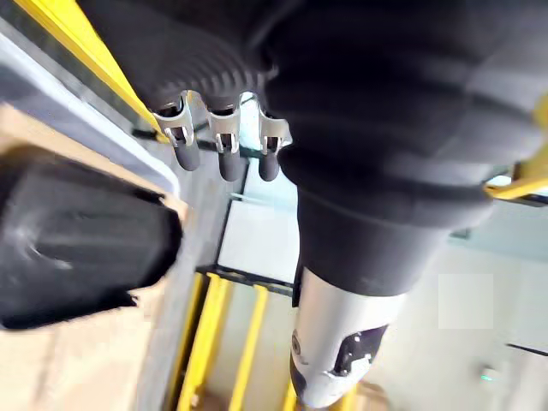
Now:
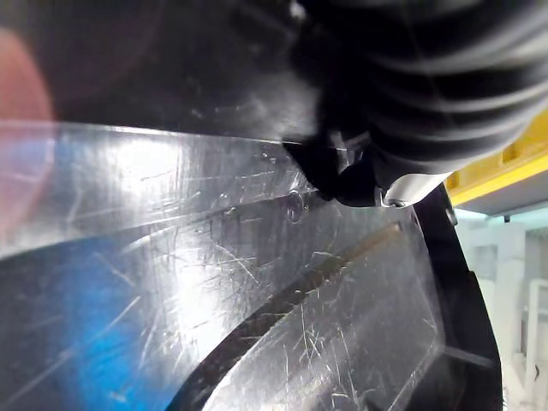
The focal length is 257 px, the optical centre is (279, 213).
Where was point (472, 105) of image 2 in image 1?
moved
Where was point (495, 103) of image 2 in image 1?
moved
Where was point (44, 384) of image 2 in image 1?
out of view
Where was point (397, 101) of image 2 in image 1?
moved
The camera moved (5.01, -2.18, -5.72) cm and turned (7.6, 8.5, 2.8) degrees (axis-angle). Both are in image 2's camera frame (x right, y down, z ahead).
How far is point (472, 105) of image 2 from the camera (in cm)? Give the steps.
Match in image 1: it moved, so can't triangulate
Depth ≈ 6.4 cm
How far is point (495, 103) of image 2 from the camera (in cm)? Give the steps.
Match in image 1: it moved, so can't triangulate
Depth ≈ 6.1 cm
